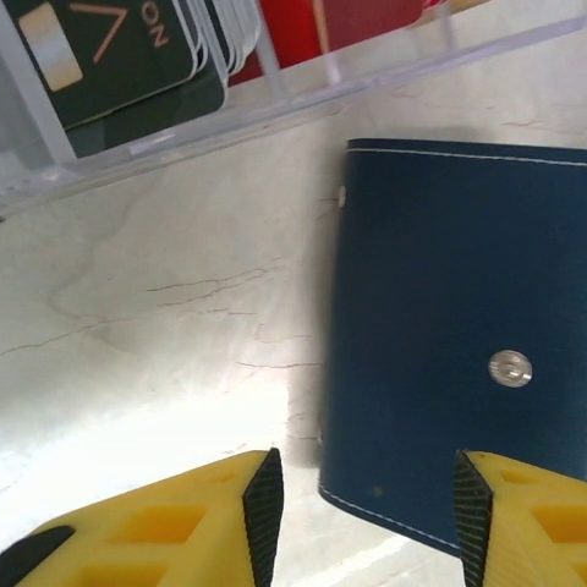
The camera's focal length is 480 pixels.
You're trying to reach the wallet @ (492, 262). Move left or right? The wallet @ (492, 262)? right.
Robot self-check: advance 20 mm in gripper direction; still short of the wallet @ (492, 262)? Yes
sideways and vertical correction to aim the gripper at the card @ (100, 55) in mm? You'd go 40 mm left and 73 mm up.
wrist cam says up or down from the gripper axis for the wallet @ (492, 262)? Head up to aim at the wallet @ (492, 262).
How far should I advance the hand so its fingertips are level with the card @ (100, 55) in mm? Roughly 11 mm ahead of the tips.
